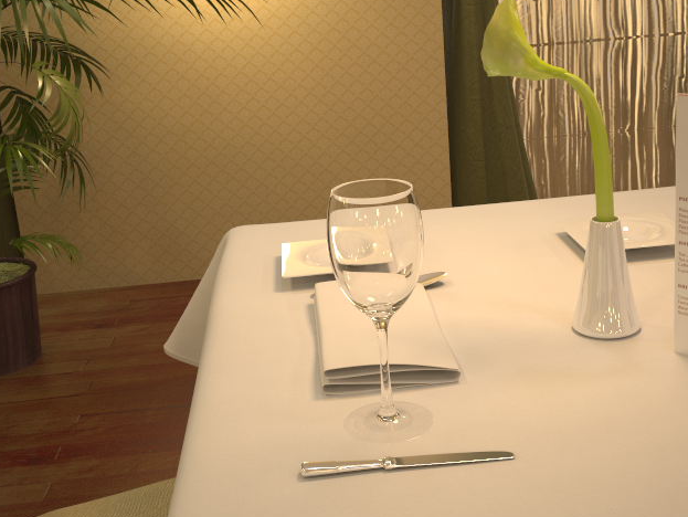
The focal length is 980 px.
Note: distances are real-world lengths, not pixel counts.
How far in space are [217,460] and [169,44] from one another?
2876 millimetres

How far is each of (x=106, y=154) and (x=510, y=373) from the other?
2.89m

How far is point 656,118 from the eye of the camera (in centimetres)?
393

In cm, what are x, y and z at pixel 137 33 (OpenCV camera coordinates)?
(-75, -82, 353)

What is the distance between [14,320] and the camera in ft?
9.99

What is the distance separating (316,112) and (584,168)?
1.14 meters

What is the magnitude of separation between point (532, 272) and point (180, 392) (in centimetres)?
173

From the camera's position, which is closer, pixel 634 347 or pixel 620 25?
pixel 634 347

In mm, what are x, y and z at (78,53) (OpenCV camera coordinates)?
(-894, -692, 3293)

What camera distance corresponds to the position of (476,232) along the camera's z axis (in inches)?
59.3

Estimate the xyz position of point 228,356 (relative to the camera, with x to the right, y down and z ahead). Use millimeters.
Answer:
(-131, 110, 1113)

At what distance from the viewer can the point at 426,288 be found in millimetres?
1281

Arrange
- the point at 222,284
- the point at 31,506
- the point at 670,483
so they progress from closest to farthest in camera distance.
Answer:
the point at 670,483, the point at 222,284, the point at 31,506

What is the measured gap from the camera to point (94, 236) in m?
3.75

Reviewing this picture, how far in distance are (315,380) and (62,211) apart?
2881 mm

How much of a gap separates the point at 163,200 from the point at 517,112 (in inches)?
55.2

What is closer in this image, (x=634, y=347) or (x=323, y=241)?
(x=634, y=347)

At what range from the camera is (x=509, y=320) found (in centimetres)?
115

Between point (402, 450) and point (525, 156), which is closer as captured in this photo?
point (402, 450)

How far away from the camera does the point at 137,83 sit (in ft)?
11.8

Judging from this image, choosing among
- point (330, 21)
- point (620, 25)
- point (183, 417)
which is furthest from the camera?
point (620, 25)

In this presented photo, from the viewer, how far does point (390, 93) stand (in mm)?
3653

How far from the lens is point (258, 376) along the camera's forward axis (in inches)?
41.7
